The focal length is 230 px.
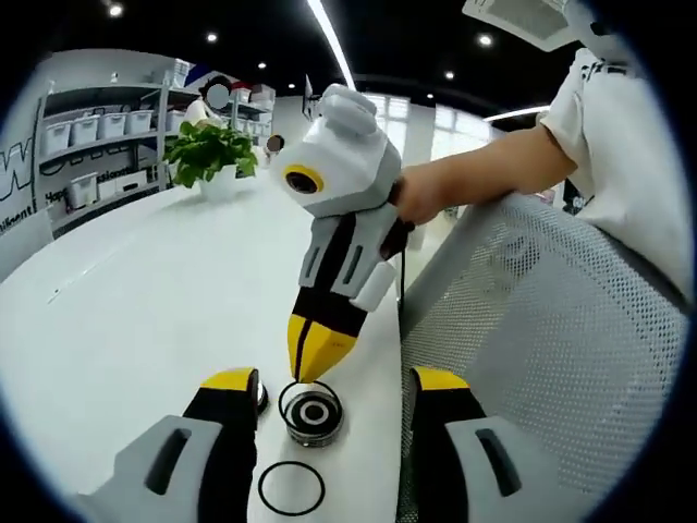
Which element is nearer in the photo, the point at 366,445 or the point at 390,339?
the point at 366,445

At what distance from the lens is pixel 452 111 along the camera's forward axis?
438.4 cm

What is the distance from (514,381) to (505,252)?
4.76 inches

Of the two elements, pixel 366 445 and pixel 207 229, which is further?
pixel 207 229

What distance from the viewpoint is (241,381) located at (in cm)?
8.6

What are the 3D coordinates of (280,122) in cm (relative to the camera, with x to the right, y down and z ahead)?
(-148.3, -340.8, 462.3)

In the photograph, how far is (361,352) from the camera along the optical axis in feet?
0.708

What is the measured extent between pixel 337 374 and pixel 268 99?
4837mm

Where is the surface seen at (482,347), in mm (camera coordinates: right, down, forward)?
(119, 69, 160)

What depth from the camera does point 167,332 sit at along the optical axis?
0.625 ft

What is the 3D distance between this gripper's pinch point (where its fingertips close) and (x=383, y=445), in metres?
0.080

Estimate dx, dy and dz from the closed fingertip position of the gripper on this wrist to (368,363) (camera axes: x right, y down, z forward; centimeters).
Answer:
(2.1, 3.4, 8.8)

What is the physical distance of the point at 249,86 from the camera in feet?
10.364

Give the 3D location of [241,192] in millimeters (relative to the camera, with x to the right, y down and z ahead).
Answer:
(-420, -302, 860)

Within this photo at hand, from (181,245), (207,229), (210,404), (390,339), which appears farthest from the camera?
(207,229)

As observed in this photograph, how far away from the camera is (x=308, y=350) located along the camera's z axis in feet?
0.463

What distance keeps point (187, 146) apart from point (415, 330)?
813 mm

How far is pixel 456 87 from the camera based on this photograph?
3.318 metres

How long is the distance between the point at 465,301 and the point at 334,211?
153 millimetres

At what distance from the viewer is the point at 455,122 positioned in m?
4.495

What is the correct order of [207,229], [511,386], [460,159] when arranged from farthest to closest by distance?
1. [207,229]
2. [460,159]
3. [511,386]

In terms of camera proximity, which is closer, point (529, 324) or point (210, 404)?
point (210, 404)

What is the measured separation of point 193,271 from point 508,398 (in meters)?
0.409

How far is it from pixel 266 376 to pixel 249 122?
167.50 inches

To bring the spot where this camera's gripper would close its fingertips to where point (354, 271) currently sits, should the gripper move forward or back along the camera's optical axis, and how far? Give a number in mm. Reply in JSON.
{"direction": "forward", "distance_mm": 24}

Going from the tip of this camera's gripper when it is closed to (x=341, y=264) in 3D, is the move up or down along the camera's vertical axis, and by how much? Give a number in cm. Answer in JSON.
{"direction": "up", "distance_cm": 5.9}

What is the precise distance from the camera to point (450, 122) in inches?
178.51
